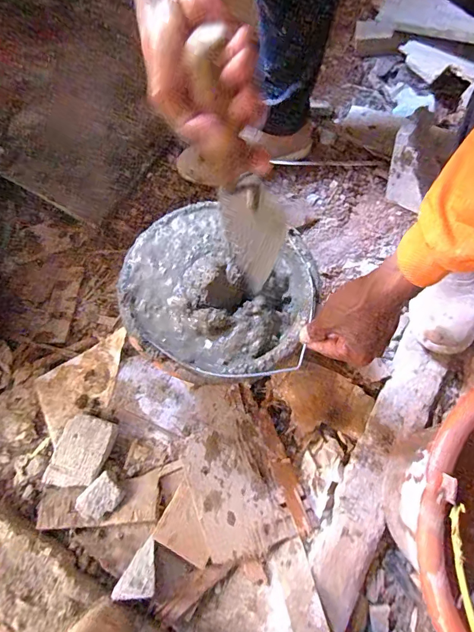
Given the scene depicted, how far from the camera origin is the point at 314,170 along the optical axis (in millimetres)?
769

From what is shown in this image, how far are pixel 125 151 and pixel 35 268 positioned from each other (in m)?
0.280

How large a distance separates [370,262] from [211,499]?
45.3 cm

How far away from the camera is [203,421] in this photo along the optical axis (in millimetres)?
614

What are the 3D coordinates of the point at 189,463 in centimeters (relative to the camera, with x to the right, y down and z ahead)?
(-6.8, 20.9, 57.3)

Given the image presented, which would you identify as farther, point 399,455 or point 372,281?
point 399,455

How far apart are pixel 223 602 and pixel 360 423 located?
0.966 ft

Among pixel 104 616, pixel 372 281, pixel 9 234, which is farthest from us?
pixel 9 234

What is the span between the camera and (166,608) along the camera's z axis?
0.510 m

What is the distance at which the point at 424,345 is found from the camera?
1.914 feet

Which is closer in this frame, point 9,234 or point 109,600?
point 109,600

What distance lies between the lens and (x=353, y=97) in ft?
2.758

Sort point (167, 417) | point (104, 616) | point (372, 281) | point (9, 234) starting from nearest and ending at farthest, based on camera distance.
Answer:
point (372, 281) < point (104, 616) < point (167, 417) < point (9, 234)

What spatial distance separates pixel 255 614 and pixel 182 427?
255mm

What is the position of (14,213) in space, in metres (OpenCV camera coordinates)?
(-0.414, -0.191, 0.752)

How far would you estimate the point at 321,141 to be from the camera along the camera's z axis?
0.776m

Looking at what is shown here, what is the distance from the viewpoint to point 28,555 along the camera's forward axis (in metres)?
0.531

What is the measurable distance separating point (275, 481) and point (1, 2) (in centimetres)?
102.2

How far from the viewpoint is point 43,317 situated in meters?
0.695

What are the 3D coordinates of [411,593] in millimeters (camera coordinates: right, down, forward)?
(227, 361, 526)

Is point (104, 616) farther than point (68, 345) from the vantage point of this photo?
No

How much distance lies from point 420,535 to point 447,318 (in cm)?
32.6

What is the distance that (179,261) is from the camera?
21.26 inches
